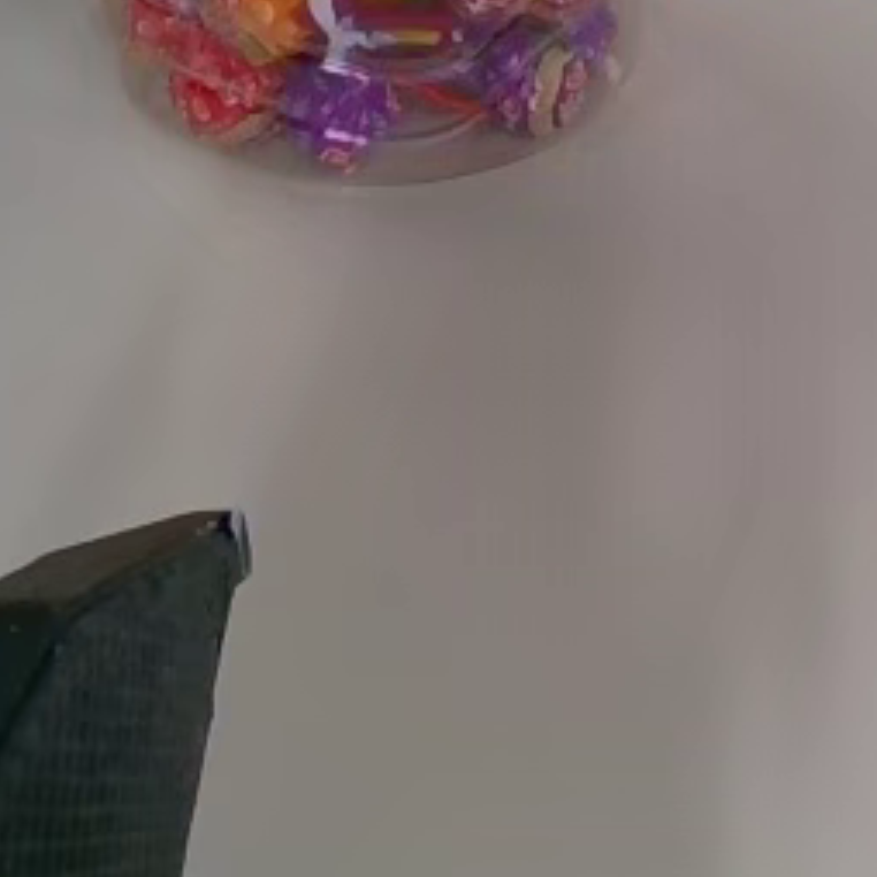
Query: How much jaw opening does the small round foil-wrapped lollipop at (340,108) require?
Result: 0.9 inches
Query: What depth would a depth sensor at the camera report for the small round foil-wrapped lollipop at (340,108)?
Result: 11.8 inches
